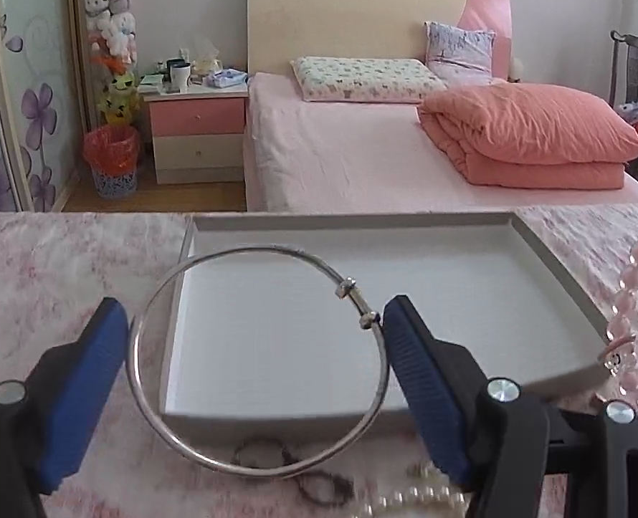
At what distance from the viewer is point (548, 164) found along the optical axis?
1184 millimetres

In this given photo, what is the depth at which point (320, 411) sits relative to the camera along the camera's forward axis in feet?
0.88

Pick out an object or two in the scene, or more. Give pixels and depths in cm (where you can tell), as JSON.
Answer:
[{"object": "grey tray", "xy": [556, 279], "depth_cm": 36.3}, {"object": "thin silver bangle", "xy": [187, 447]}, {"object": "black bead bracelet", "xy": [316, 479]}]

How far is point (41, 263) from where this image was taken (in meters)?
0.35

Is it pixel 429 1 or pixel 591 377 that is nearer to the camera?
pixel 591 377

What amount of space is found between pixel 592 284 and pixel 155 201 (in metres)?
1.82

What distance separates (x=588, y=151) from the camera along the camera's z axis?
117.1cm

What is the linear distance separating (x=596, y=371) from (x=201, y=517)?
27.4 cm

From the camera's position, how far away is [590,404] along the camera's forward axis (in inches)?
10.71

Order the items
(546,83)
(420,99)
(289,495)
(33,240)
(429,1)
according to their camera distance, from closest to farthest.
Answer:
(289,495), (33,240), (420,99), (429,1), (546,83)

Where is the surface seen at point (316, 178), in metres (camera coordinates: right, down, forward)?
(-0.006, -0.222, 1.209)

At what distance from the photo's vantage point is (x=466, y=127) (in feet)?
4.23

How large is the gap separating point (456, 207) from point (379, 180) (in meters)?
0.23

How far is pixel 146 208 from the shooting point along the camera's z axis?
1818 mm

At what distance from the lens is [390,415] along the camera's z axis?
0.787 feet

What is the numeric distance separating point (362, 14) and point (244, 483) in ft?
7.22

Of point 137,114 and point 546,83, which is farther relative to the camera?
point 546,83

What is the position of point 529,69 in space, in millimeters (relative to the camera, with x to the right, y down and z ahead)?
(1370, -1119, 2367)
